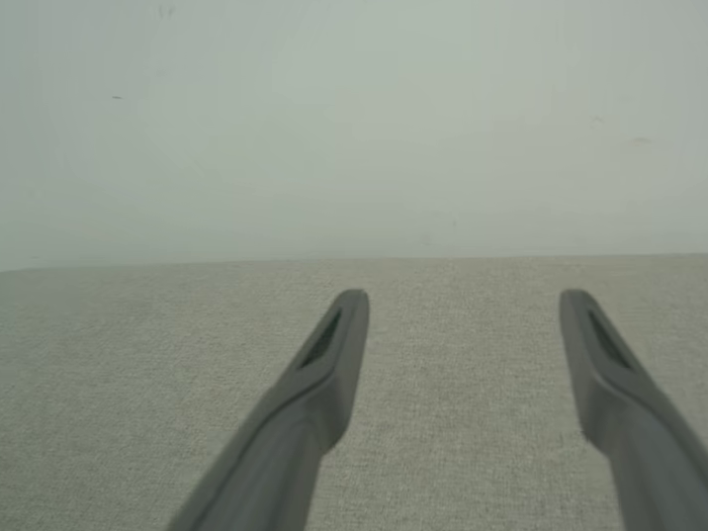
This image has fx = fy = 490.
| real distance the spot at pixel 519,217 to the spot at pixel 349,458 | 42.7 cm. |
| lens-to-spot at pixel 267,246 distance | 73.0 cm. |
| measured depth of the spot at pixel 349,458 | 27.8 cm. |
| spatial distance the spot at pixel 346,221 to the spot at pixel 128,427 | 39.8 cm. |
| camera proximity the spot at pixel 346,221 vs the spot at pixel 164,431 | The spot at pixel 164,431. |
